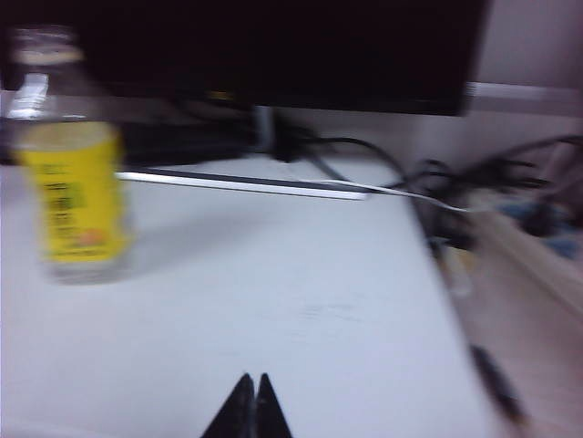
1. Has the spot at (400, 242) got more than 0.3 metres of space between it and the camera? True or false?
true
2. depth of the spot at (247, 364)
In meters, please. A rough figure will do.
Estimated at 0.25 metres.
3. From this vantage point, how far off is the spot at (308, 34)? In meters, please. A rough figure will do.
I'd say 0.43 metres.
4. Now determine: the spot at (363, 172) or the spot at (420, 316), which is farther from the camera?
I'd go with the spot at (363, 172).
